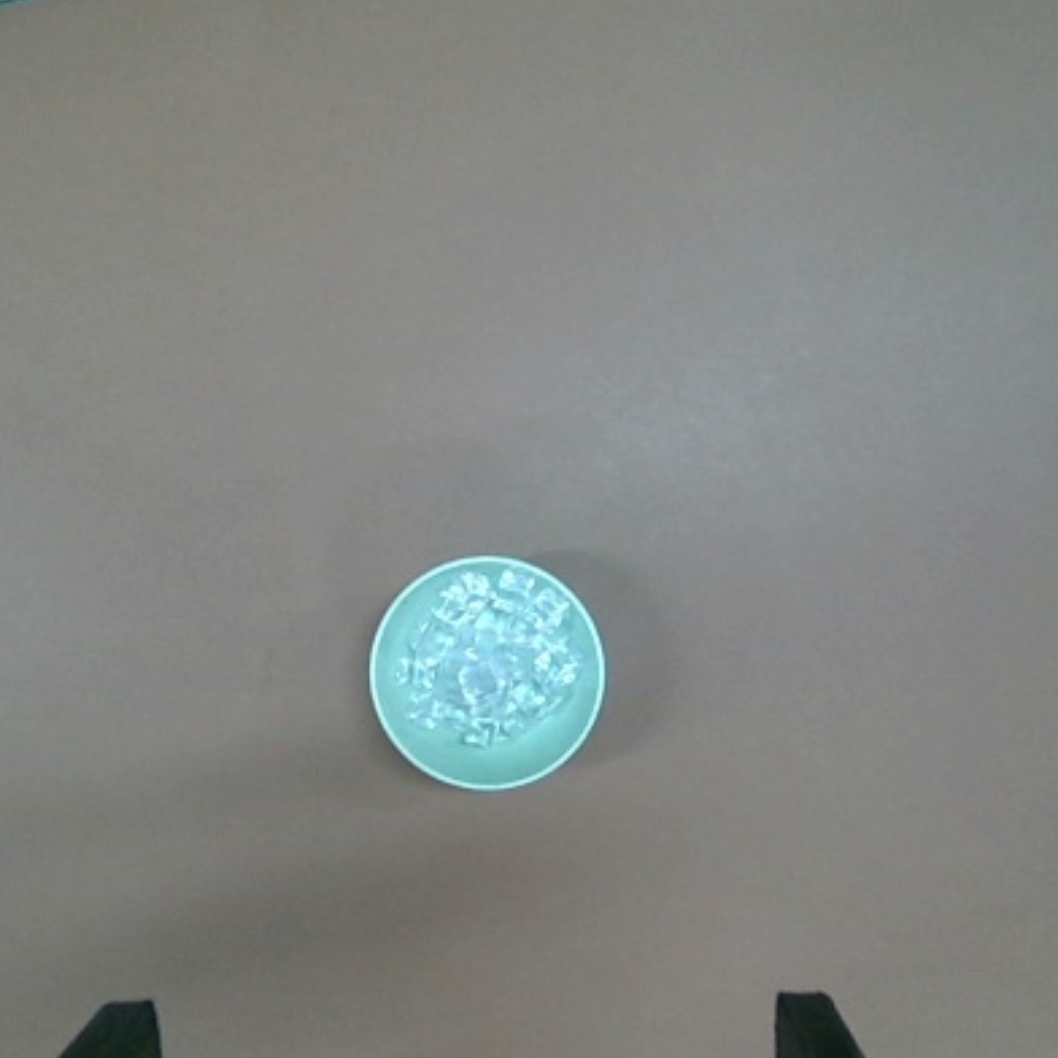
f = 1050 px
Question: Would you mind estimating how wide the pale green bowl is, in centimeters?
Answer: ~13.5 cm

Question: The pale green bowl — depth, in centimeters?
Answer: ~62.1 cm

